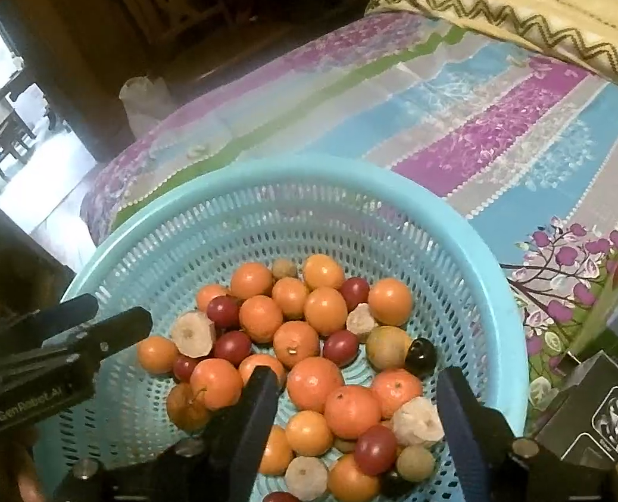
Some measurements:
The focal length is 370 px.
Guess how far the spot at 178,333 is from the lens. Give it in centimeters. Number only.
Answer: 28.2
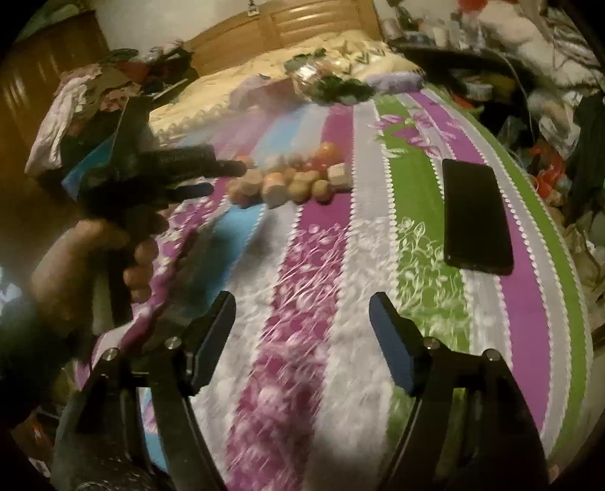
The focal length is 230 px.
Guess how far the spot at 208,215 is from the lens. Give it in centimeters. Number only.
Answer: 34.0
